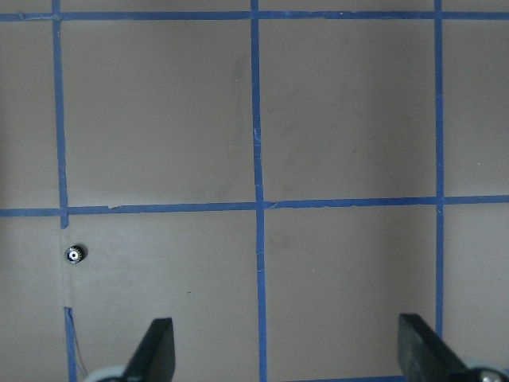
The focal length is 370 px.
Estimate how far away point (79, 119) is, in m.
0.457
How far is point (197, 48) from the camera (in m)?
0.459
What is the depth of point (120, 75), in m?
0.457
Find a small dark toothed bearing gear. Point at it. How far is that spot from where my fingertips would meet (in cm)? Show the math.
Where the fingertips would meet: at (283, 324), depth ≈ 16.0 cm
Small dark toothed bearing gear: at (75, 254), depth ≈ 46.3 cm
Ahead = object depth − fingertip depth = 46.3 − 16.0 = 30.3 cm
Right of the fingertips ≈ -23.8 cm
Down from the fingertips ≈ 2.1 cm
Distance = √(ahead² + right² + down²) = √(30.3² + (-23.8)² + 2.1²) = 38.6 cm
